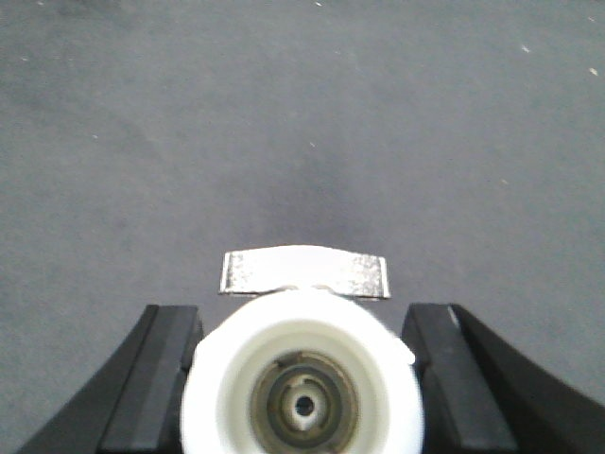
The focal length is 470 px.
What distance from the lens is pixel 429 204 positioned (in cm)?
54.7

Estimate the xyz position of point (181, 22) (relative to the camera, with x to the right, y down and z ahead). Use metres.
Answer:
(-0.180, -0.282, 0.705)

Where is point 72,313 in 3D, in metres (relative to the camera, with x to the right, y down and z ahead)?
(-0.221, 0.099, 0.456)

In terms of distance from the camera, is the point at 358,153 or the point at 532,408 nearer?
the point at 532,408

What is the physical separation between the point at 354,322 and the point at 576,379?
1.446 feet

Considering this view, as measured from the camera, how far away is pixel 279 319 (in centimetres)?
9.7

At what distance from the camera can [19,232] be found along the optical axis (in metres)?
0.501

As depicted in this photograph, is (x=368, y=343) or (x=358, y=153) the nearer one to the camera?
(x=368, y=343)

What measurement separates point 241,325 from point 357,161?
1.626 ft

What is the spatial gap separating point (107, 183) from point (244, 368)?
49.9 cm

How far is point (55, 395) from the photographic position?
16.35 inches

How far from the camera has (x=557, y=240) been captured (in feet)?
1.720

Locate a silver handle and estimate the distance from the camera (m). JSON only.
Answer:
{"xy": [304, 272], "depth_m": 0.130}

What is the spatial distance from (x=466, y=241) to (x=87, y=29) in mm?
598

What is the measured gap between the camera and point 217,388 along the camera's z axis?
8.8cm

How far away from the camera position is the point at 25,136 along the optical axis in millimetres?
573

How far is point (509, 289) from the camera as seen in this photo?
49.1 centimetres

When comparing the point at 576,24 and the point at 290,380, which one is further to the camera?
the point at 576,24
